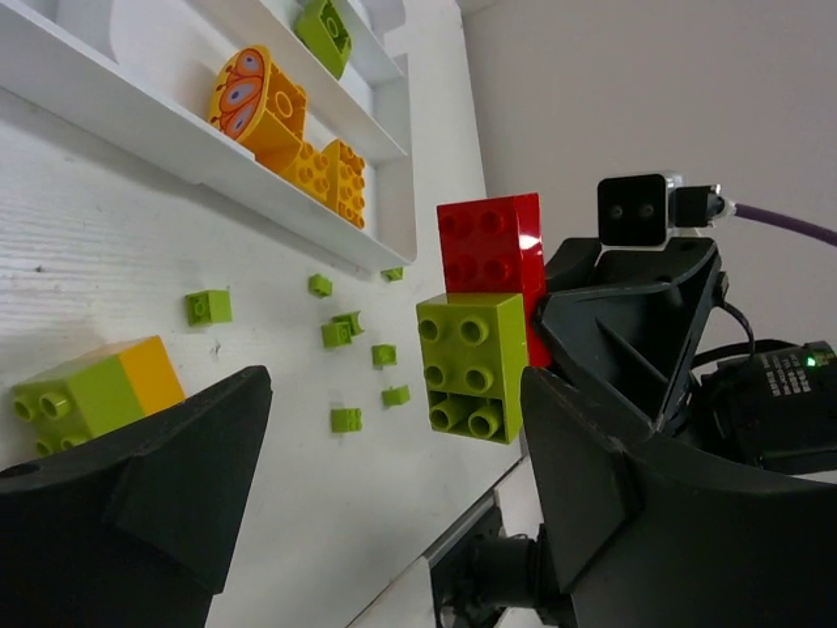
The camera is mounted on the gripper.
Q1. A guess about which side of the lime green brick near column 80, row 399 the green lego near column 475, row 356 is on turned out correct. Which side was guessed, right or left?
A1. right

Q2. If the photo were flipped vertically, which side would the white tray near column 132, row 84 be on, right or left?
A2. left

Q3. If the green lego near column 475, row 356 tows the lime green brick near column 80, row 399 behind it, which way is the pair heading in the image, right or left?
A3. right

